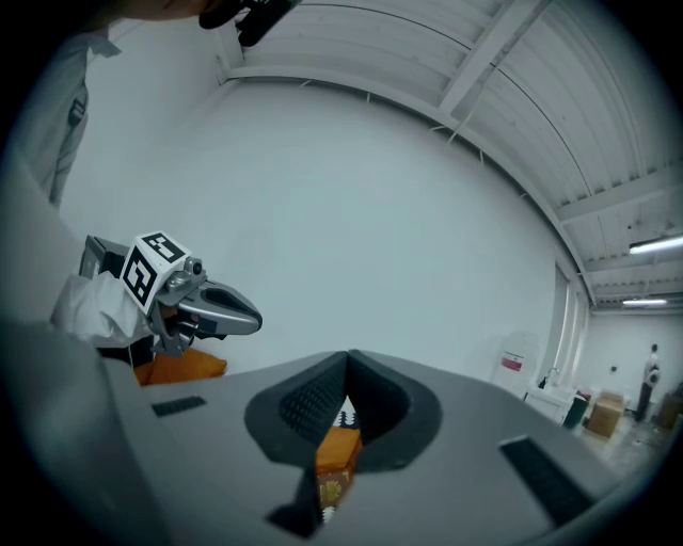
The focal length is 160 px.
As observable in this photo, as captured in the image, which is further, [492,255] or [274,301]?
[492,255]

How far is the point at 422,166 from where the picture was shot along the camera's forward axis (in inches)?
35.87

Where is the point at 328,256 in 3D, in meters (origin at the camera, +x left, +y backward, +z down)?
(0.081, -0.797, -0.065)

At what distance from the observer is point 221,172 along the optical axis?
78.1 centimetres

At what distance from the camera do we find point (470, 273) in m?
0.873

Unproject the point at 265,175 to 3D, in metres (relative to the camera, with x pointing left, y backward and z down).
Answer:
(0.462, -0.806, -0.550)

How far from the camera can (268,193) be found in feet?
2.617

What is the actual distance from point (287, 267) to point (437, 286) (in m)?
0.820

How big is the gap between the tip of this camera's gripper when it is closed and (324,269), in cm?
69.0

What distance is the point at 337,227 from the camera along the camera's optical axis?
0.816 m

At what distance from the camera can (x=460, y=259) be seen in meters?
0.875

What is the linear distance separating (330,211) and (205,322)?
0.765m

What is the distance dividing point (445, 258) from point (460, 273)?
0.476 feet

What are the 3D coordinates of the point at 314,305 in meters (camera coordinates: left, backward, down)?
(0.146, -0.765, 0.176)

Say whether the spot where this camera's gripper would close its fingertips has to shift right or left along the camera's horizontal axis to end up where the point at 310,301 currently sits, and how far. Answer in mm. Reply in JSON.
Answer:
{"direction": "left", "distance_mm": 160}

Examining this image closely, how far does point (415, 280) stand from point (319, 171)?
0.825 m

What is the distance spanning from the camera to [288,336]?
733 mm

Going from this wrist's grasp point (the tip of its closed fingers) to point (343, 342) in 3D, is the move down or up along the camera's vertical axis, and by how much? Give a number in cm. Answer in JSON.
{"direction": "down", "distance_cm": 31.4}

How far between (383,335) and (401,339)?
10.9 centimetres

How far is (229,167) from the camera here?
78.9 cm

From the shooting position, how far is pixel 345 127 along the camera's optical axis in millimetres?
890

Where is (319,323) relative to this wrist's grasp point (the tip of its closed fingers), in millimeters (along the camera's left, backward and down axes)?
(114, -651, 212)

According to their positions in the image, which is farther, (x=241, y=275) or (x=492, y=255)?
(x=492, y=255)

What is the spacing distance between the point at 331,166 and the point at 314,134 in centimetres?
30.5
